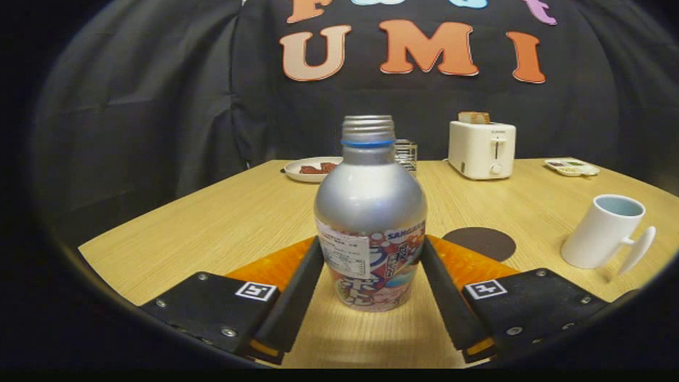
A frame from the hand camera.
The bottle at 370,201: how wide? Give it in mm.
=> 63
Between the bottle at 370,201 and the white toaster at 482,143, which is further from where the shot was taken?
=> white toaster
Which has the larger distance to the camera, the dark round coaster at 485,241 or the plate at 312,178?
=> plate
